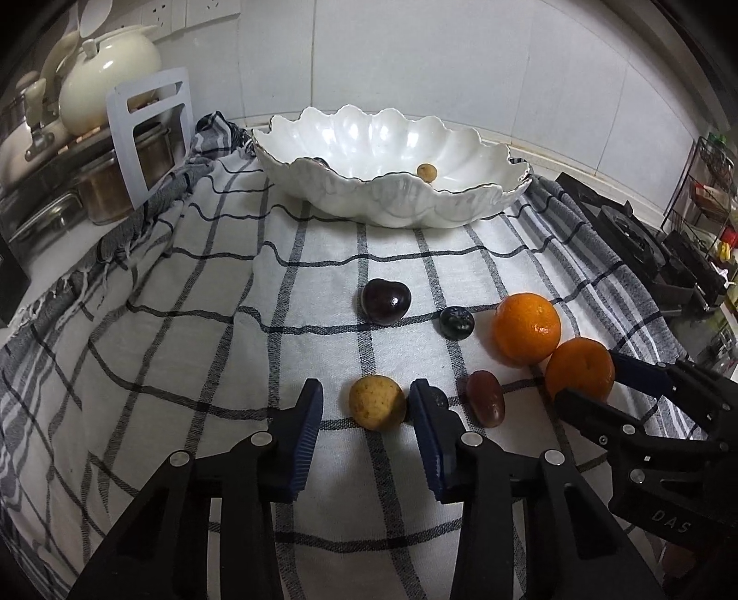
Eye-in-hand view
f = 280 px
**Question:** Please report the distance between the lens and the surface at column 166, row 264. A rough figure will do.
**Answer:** 193mm

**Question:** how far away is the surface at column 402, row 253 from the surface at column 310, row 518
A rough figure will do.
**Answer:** 190mm

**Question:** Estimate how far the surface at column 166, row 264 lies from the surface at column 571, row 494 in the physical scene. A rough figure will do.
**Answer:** 281mm

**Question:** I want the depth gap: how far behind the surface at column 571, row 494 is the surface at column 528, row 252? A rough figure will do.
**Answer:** 175mm

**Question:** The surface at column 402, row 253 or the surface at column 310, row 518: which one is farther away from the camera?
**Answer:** the surface at column 402, row 253

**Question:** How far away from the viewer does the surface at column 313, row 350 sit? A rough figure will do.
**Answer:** 157mm

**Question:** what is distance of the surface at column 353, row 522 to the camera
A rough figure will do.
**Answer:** 100mm

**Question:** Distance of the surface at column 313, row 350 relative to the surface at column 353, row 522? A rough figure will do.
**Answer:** 94mm

